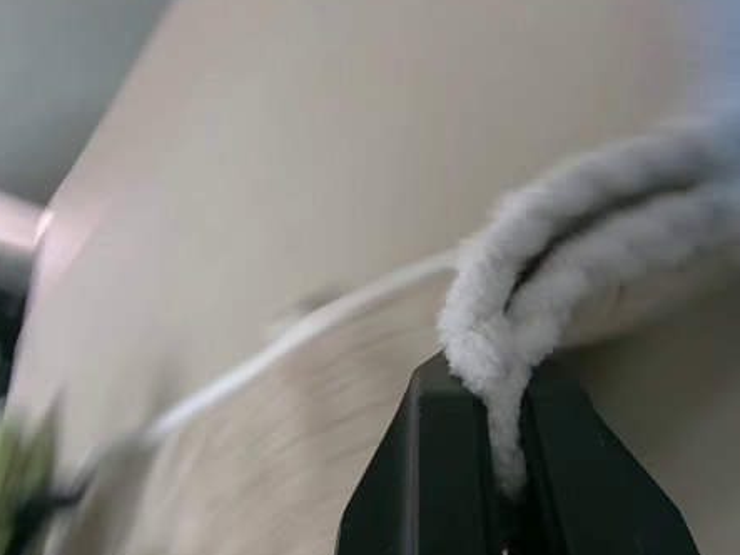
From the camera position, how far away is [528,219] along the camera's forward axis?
0.083 meters

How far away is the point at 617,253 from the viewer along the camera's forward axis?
84 millimetres

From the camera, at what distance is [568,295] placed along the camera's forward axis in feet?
0.267

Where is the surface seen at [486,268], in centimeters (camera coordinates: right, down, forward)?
(1.5, -0.1, 8.1)

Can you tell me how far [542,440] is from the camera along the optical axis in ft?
0.220

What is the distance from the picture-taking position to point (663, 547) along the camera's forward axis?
0.059 metres

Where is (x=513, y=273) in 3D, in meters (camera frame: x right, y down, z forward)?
(0.018, -0.001, 0.082)

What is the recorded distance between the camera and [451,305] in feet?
0.261

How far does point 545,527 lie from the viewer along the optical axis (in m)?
0.061

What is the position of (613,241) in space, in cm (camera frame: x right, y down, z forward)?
(3.2, -0.5, 8.4)

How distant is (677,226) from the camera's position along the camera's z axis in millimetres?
86

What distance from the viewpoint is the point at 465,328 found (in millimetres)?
77
